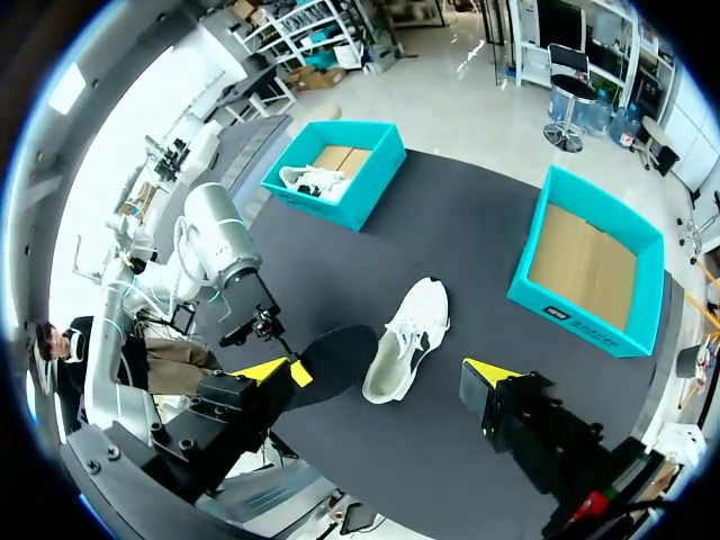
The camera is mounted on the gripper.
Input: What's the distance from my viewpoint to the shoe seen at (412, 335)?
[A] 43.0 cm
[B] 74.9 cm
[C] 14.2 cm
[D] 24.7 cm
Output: [A]
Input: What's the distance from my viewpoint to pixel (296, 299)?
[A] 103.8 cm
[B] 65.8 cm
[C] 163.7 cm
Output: [B]
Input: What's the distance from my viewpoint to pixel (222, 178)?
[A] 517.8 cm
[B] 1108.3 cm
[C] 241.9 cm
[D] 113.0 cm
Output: [D]
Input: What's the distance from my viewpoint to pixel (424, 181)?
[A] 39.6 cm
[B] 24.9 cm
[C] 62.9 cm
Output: [C]
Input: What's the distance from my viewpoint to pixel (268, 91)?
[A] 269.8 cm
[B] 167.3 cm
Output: [A]
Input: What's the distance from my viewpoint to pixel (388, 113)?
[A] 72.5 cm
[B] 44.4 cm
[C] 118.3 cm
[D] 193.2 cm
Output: [D]
